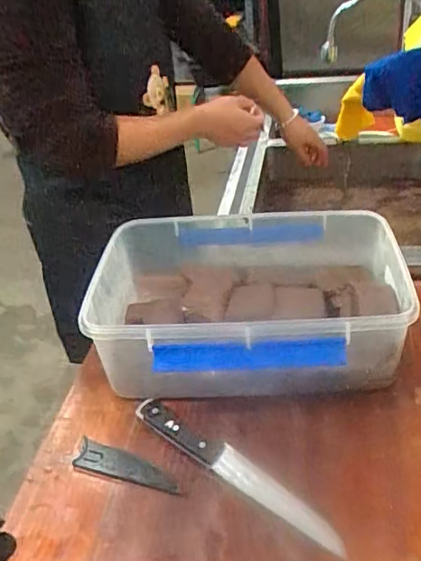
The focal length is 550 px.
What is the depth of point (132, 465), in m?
0.66
